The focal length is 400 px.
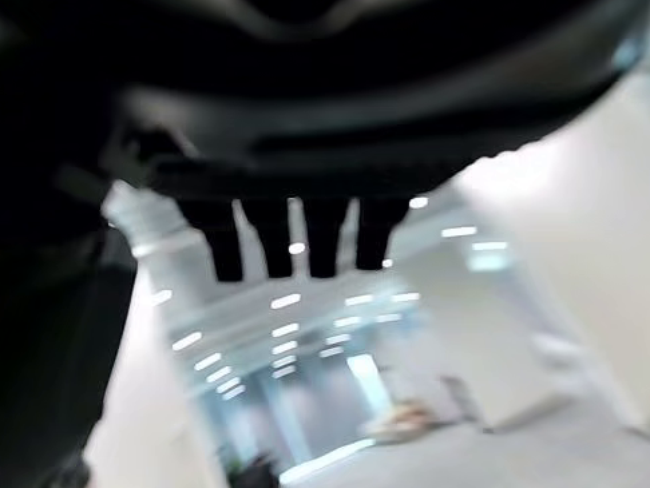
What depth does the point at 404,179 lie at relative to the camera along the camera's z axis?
0.071m

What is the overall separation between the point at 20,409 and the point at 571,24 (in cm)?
8.7

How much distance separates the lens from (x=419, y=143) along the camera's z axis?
0.061 metres

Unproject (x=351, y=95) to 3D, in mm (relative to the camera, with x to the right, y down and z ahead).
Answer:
(3, -18, 53)

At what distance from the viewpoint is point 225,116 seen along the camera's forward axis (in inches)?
2.13

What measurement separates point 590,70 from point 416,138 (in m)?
0.021

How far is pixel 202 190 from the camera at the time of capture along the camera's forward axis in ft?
0.219

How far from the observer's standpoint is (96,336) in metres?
0.064

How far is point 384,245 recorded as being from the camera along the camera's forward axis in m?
0.113

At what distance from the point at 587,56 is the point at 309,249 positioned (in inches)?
2.60

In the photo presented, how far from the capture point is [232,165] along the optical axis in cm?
6.2

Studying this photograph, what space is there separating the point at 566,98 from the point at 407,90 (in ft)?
0.070

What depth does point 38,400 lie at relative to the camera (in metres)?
0.057

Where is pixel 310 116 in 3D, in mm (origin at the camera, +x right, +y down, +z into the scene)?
(-2, -17, 55)

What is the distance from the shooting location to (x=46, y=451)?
0.062m

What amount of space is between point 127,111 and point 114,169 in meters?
0.011

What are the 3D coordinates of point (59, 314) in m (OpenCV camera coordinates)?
(-0.039, 0.010, 0.056)
